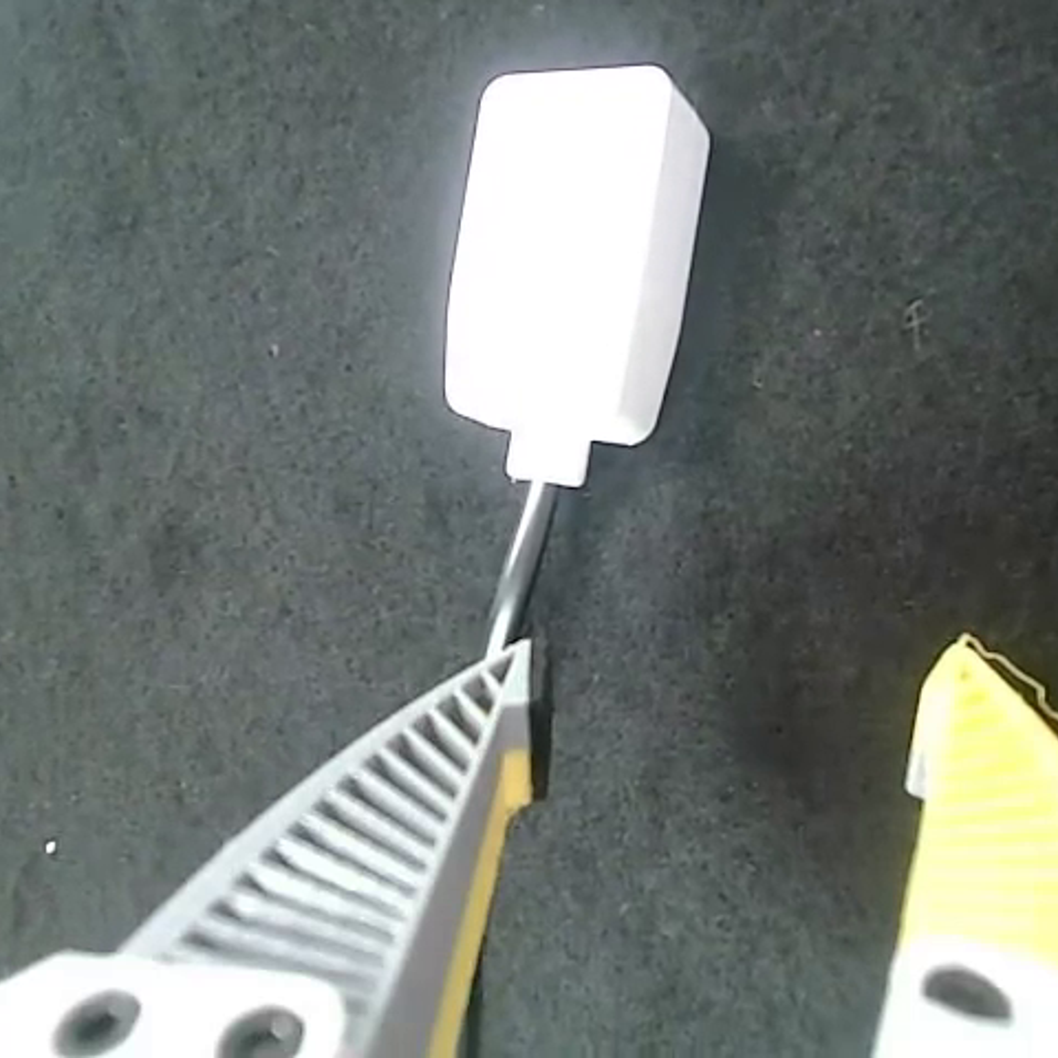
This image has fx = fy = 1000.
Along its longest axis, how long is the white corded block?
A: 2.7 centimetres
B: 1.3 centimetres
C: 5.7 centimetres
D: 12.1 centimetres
C
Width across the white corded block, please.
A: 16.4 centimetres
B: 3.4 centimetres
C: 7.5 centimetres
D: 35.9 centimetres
B
